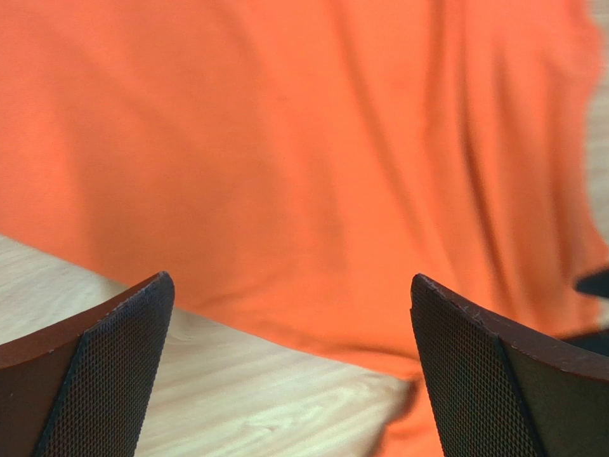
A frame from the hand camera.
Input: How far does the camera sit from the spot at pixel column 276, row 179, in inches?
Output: Looks like 10.3 in.
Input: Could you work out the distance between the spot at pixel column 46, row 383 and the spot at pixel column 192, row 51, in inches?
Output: That's roughly 8.5 in.
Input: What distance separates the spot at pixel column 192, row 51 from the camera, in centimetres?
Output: Roughly 24.1 cm from the viewpoint.
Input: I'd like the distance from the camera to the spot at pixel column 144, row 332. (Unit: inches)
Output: Roughly 4.7 in from the viewpoint.
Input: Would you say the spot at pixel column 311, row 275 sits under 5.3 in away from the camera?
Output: No.
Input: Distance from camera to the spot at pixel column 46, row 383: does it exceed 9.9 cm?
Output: No.
